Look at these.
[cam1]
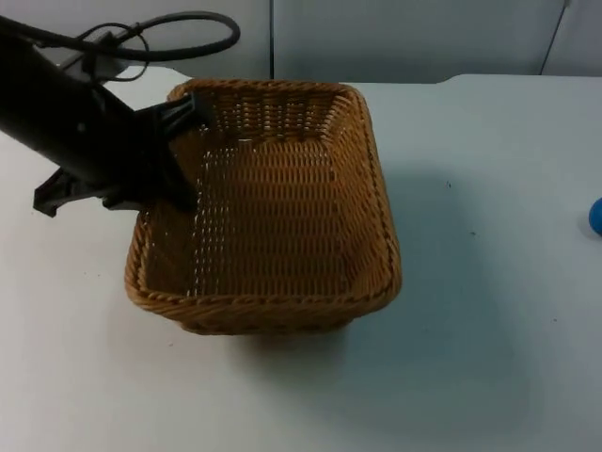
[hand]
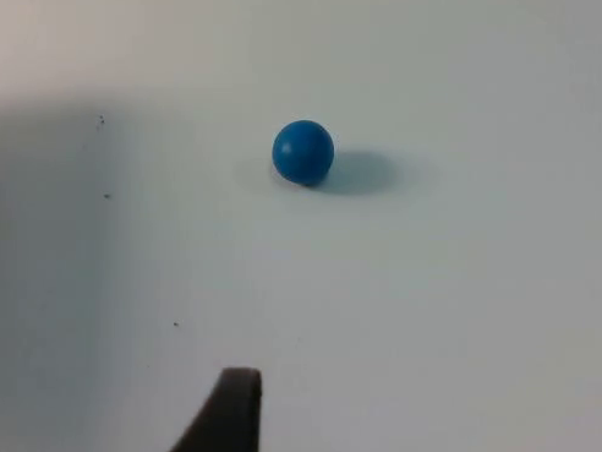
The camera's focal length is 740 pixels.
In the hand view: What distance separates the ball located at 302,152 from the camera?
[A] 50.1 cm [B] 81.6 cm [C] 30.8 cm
A
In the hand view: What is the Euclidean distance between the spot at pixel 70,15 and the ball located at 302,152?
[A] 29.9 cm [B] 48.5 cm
A
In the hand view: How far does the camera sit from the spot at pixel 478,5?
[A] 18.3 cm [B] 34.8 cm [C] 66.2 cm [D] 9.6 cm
C
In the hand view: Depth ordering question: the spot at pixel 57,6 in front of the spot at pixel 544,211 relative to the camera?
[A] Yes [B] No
B
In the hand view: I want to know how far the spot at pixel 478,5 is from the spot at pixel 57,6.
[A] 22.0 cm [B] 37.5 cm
B
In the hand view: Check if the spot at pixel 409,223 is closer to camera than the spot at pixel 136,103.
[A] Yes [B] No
A
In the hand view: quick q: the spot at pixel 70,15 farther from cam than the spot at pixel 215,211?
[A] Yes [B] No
A
